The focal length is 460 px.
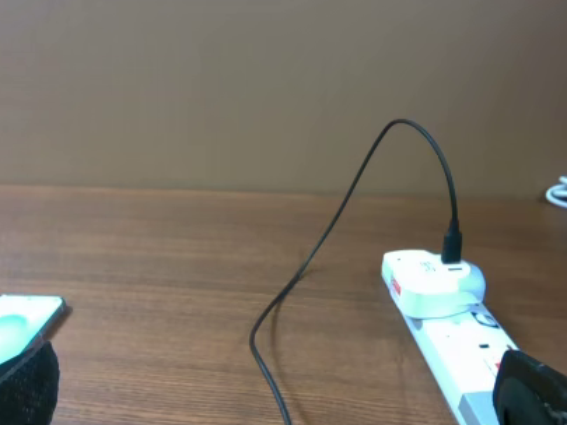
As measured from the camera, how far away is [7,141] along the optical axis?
650mm

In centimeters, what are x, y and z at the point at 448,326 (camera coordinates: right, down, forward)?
(12.7, 8.7, 35.0)

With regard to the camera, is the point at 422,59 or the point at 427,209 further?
the point at 427,209

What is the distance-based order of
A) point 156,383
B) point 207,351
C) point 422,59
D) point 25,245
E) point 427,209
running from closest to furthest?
point 156,383 < point 207,351 < point 25,245 < point 422,59 < point 427,209

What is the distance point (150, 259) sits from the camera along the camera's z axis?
1.579 ft

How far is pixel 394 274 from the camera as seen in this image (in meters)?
0.38

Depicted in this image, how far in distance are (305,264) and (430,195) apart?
0.26 m

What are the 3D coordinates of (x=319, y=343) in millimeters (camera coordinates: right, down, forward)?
(30, 106, 372)

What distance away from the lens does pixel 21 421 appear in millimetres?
82

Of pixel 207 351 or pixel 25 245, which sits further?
pixel 25 245

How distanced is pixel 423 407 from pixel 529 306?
17.0 cm

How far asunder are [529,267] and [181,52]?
18.83 inches

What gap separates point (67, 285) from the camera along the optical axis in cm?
43.9

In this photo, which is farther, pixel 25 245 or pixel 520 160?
pixel 520 160

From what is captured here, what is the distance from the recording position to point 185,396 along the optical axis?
32.3 cm

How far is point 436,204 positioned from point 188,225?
0.33 metres

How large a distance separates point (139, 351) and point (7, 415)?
0.30m

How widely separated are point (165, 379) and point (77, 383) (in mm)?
64

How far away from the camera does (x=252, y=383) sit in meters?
0.33

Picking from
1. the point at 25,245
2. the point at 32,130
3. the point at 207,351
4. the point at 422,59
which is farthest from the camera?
the point at 32,130

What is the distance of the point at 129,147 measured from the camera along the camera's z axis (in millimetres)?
642

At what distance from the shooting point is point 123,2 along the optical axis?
55.1 centimetres

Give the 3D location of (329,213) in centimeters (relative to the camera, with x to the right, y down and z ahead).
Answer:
(5.9, 0.1, 58.6)
